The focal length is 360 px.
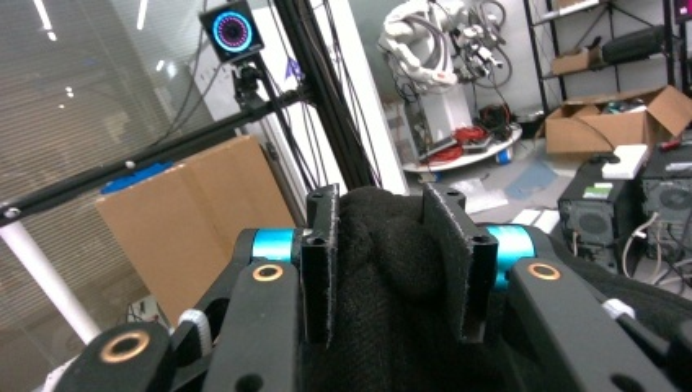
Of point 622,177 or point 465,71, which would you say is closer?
point 622,177

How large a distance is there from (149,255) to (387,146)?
1.37 metres

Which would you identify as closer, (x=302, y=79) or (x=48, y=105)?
(x=302, y=79)

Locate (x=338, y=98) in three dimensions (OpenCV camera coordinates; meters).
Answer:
(-0.024, -0.317, 1.163)

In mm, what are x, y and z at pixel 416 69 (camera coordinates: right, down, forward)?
(506, -898, 2524)

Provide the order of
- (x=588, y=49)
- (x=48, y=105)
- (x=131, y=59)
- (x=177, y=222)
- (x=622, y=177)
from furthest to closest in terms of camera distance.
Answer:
(x=588, y=49), (x=131, y=59), (x=48, y=105), (x=177, y=222), (x=622, y=177)

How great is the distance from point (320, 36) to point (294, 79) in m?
0.17

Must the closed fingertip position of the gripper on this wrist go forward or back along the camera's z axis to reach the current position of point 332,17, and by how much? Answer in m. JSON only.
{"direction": "forward", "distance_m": 0.931}

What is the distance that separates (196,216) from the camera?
1647 millimetres

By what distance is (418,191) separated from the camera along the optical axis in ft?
8.72

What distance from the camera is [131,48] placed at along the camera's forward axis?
217.8 cm

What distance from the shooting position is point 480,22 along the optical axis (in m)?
2.71

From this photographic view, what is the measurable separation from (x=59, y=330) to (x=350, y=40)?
2.35 meters

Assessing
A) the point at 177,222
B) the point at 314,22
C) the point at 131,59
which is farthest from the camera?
the point at 131,59

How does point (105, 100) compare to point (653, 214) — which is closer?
point (653, 214)

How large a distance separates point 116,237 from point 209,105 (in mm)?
1044

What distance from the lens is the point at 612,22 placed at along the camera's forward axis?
7.885 feet

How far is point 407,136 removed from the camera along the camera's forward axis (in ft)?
9.19

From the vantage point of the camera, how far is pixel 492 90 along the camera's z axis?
9.828 ft

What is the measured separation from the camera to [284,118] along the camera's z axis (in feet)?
3.52

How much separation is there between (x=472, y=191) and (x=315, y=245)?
7.879ft

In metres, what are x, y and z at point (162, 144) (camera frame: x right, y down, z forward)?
(-0.487, -0.135, 0.938)

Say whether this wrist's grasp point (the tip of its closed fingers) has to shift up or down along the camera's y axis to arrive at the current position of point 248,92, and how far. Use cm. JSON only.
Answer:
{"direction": "up", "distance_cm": 31.1}

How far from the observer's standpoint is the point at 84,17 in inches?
79.82

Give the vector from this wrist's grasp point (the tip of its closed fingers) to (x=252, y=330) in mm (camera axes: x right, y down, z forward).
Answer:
(-24, 15, -56)

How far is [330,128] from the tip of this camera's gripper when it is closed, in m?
1.11

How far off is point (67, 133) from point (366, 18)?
2149mm
